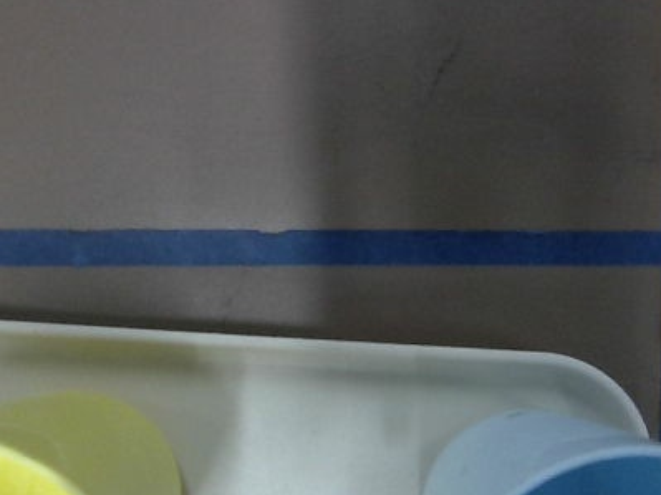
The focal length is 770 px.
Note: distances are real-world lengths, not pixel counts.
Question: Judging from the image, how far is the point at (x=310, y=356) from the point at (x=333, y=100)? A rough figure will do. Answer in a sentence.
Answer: The actual distance between the point at (x=310, y=356) and the point at (x=333, y=100) is close to 0.07 m.

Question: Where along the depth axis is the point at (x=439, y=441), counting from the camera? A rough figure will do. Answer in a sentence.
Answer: The point at (x=439, y=441) appears at a camera distance of 0.21 m.

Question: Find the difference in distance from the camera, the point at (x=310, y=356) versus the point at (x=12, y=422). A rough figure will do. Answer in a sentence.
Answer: Taking the point at (x=12, y=422) as the reference, the point at (x=310, y=356) is farther away by 0.05 m.

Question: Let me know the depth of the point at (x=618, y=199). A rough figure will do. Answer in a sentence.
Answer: The distance from the camera to the point at (x=618, y=199) is 0.22 m.

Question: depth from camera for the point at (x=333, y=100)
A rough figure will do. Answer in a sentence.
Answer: The picture puts the point at (x=333, y=100) at a depth of 0.21 m.

